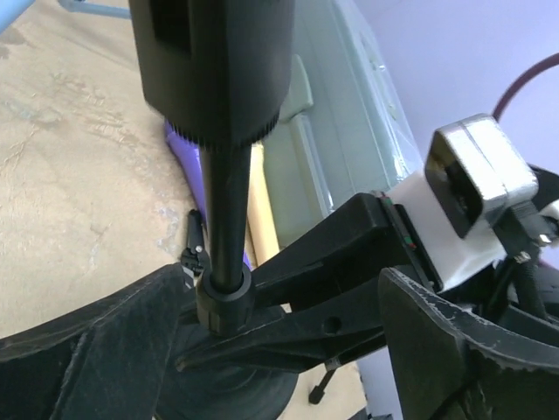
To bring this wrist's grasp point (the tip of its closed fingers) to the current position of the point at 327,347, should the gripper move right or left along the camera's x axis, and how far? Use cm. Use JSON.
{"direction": "right", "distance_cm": 2.4}

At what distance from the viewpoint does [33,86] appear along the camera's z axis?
0.34 m

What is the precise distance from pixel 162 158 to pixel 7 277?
0.21 metres

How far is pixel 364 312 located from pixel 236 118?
0.14 meters

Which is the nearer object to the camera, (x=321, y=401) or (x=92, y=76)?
(x=92, y=76)

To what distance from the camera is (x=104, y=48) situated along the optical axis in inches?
17.03

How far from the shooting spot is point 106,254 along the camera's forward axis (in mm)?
339

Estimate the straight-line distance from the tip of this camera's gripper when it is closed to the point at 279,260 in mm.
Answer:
51

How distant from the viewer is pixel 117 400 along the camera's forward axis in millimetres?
97

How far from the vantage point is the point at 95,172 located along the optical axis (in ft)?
1.19

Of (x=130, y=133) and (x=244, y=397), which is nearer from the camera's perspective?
(x=244, y=397)

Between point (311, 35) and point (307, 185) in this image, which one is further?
point (311, 35)

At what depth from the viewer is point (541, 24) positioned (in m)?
0.58

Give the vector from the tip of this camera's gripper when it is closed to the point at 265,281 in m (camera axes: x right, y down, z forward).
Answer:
(-0.007, 0.012, 0.047)

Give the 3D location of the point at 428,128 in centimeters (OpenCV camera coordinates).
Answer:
(26.9, -14.7, 66.5)

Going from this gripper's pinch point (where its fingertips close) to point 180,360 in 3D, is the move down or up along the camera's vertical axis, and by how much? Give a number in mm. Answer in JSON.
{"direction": "down", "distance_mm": 50}

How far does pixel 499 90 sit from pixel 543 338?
1.747ft

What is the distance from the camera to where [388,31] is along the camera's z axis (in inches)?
29.19

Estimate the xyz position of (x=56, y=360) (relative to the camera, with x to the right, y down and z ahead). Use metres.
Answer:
(-0.042, 0.028, 0.073)

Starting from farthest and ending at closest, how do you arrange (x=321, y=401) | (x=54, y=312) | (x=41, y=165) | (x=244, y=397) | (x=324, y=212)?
(x=321, y=401) → (x=324, y=212) → (x=41, y=165) → (x=54, y=312) → (x=244, y=397)

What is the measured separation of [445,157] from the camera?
0.521ft

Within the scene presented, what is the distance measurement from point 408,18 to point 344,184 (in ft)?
1.47

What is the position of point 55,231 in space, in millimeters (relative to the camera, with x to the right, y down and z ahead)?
(-180, 17, 310)

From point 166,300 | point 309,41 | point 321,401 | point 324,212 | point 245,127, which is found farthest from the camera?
point 309,41

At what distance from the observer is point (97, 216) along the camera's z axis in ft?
1.13

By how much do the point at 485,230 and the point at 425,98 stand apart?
1.917 ft
